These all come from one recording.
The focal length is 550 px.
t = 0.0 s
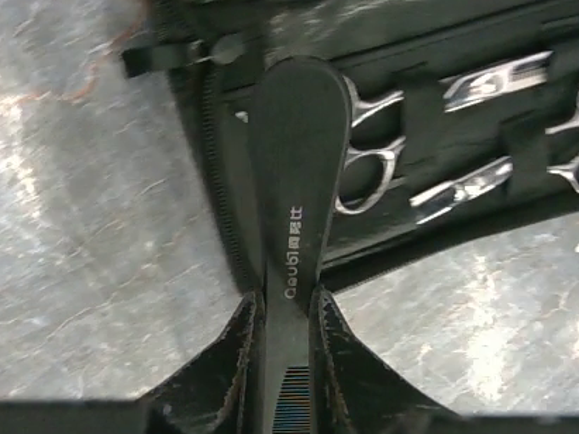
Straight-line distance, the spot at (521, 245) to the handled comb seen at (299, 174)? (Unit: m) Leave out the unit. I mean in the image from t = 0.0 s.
0.189
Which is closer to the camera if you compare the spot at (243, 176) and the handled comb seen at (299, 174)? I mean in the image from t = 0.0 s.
handled comb seen at (299, 174)
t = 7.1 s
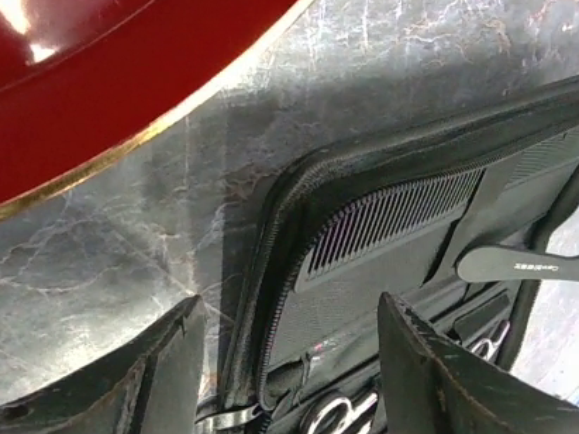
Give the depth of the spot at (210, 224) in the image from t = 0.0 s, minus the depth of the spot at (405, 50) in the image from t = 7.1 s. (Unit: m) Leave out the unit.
0.035
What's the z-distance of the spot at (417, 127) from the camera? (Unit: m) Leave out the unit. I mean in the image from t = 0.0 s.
0.208
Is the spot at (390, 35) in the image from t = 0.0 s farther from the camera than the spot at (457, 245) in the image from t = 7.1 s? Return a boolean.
False
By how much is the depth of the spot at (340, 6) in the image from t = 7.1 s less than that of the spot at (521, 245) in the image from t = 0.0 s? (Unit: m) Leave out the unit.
0.117
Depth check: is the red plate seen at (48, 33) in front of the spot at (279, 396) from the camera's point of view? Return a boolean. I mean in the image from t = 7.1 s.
True
